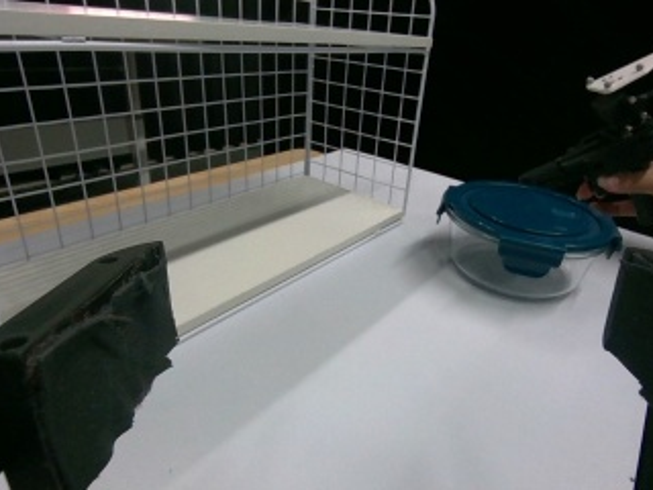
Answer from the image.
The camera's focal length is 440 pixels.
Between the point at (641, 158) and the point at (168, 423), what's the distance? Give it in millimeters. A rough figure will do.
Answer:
462
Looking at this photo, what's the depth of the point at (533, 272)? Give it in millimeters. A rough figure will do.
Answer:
388
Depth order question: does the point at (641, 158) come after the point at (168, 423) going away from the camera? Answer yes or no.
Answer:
yes
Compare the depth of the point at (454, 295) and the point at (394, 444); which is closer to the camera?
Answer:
point at (394, 444)
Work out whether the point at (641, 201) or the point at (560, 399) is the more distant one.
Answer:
point at (641, 201)
